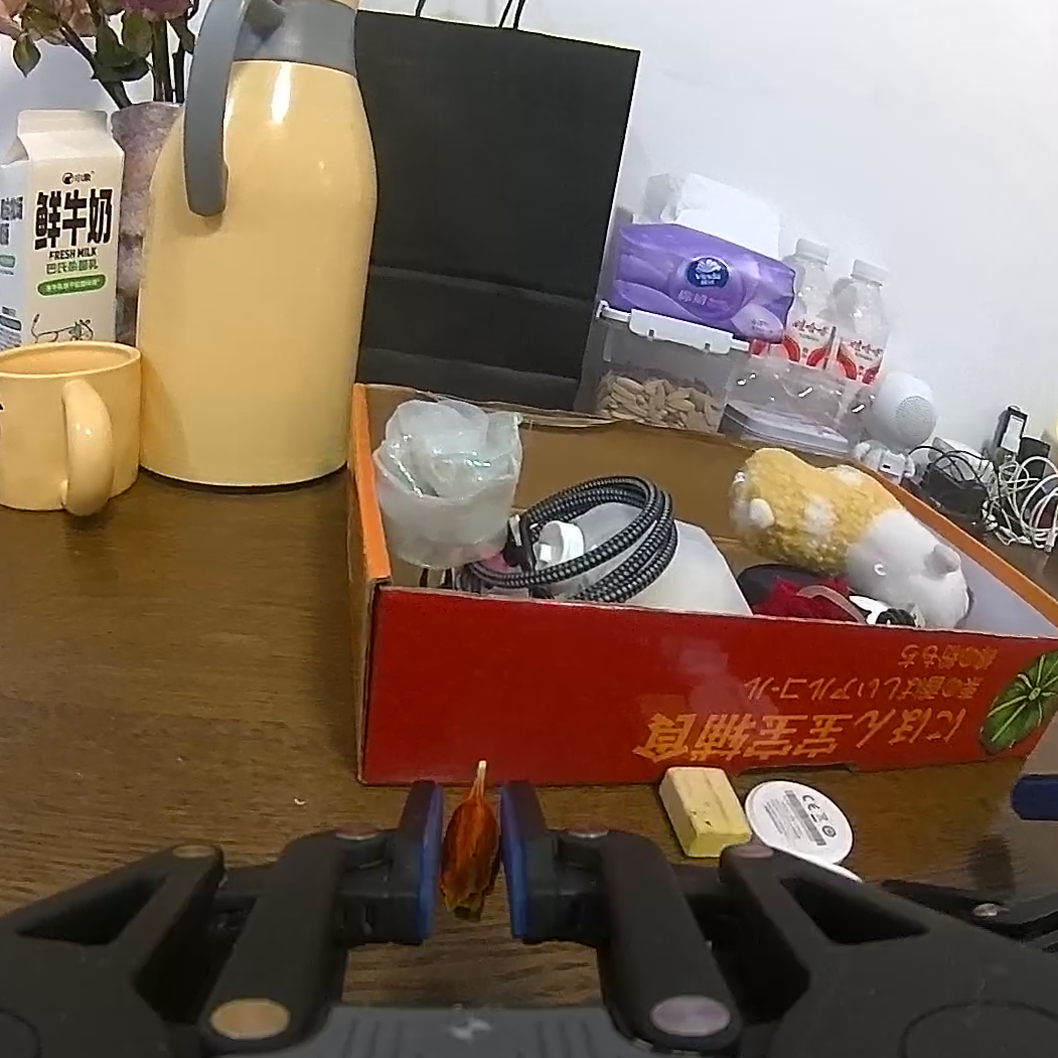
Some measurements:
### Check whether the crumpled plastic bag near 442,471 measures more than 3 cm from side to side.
Yes

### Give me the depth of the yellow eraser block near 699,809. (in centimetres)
~22.2 cm

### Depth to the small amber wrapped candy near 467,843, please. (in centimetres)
~13.0 cm

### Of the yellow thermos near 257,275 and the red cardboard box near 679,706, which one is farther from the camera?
The yellow thermos

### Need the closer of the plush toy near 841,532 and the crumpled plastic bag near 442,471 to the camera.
The crumpled plastic bag

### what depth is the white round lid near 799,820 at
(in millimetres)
~226 mm

